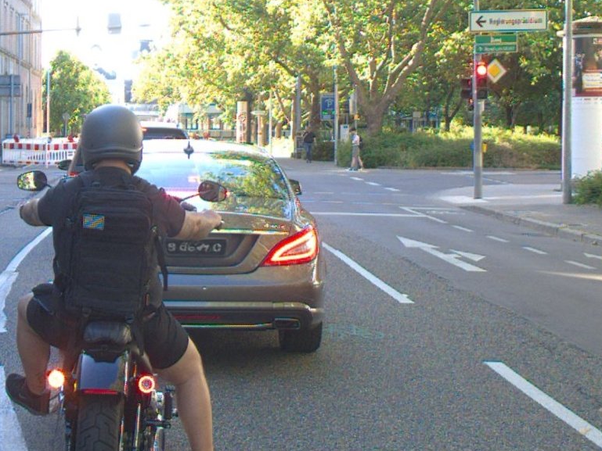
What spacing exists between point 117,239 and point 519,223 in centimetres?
1983

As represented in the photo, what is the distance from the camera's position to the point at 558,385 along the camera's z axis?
807cm

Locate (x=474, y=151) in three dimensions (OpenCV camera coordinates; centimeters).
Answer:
(712, -296, 5300)

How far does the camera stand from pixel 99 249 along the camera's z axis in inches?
187

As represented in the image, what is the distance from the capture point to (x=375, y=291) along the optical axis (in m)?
12.4

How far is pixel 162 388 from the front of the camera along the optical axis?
4.63 metres

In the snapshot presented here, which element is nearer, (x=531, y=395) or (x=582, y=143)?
(x=531, y=395)

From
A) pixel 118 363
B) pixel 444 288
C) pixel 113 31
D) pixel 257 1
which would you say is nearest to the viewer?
pixel 118 363

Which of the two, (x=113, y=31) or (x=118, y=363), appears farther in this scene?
(x=113, y=31)

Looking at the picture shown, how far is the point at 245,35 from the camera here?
70.0 m

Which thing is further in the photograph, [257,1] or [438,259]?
[257,1]

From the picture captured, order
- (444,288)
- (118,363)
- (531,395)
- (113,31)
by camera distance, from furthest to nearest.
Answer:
(113,31)
(444,288)
(531,395)
(118,363)

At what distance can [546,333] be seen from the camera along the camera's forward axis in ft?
33.6

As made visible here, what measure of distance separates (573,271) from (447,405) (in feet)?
26.6

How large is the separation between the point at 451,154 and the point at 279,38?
1930cm

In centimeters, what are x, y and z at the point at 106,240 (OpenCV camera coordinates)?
(-74, 6, 476)

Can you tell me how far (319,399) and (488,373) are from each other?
1415mm

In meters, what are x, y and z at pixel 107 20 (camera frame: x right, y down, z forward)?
(-7.87, -7.96, 50.76)

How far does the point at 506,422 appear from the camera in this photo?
7.09 meters

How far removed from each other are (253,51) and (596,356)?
64.0 meters

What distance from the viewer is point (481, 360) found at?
8.89m

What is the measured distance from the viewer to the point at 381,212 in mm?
25278

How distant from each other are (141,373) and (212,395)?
2.60 feet
